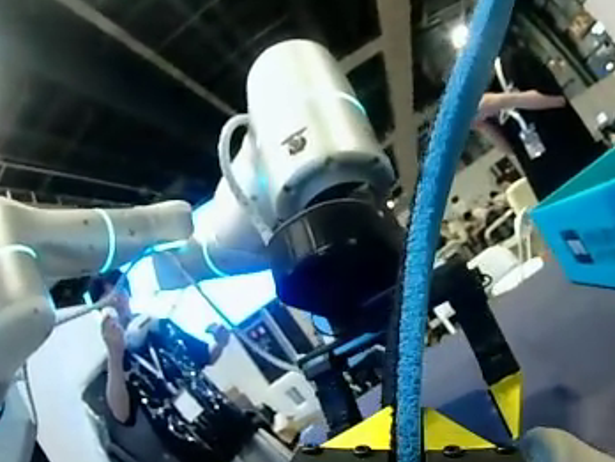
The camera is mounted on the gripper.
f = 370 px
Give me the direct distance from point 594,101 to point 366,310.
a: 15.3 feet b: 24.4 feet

b

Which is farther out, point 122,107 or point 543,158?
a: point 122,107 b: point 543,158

a

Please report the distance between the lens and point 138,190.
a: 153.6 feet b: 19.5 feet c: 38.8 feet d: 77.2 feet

b

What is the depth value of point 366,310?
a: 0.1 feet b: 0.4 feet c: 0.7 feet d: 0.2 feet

c

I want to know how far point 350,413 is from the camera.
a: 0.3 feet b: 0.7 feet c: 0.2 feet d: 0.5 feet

b

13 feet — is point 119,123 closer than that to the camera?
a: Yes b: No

b

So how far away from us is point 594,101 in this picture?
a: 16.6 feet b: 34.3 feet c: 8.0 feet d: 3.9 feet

a

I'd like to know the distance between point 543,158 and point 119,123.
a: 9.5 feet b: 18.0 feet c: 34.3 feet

b

